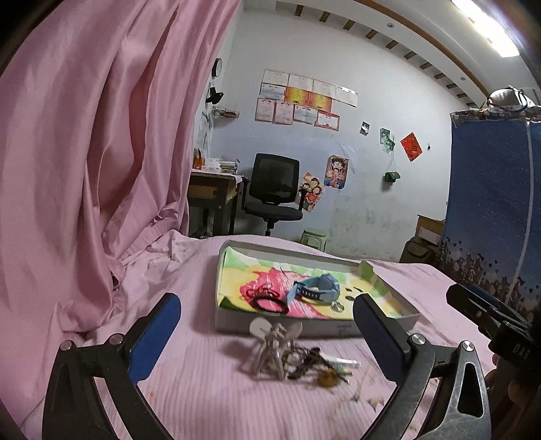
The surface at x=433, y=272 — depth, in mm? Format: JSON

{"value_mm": 631}

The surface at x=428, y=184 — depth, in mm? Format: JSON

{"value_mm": 2270}

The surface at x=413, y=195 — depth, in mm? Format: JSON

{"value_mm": 2298}

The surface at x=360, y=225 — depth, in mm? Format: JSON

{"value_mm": 2361}

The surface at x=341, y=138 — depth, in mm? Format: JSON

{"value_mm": 2090}

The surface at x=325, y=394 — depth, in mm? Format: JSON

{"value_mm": 140}

